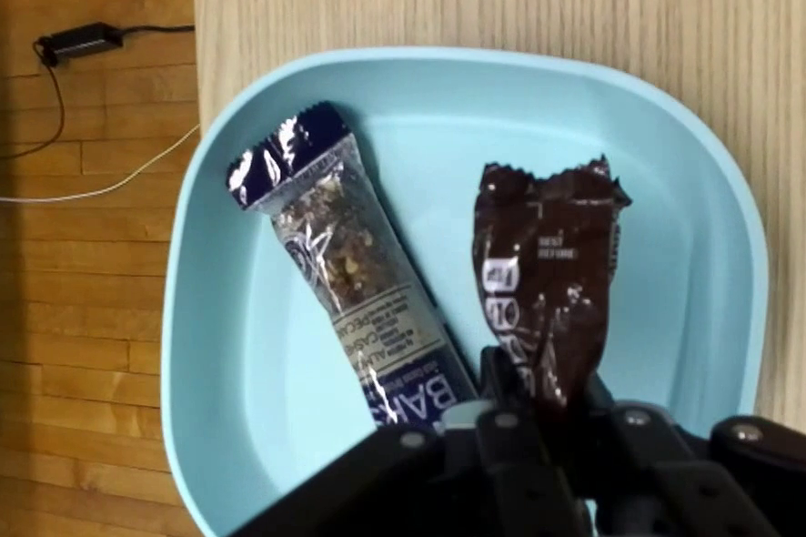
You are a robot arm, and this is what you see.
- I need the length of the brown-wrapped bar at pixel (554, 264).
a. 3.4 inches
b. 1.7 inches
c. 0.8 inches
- b
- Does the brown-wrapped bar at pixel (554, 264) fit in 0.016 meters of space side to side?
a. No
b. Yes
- a
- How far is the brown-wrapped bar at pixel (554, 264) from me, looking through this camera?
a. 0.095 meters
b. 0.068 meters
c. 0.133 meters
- c
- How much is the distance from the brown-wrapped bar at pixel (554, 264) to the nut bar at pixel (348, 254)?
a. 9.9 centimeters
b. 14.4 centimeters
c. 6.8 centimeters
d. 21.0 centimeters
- a
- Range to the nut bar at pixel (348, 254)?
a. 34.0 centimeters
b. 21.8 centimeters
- b
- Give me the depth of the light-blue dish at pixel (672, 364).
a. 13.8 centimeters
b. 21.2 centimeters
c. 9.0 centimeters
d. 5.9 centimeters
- b
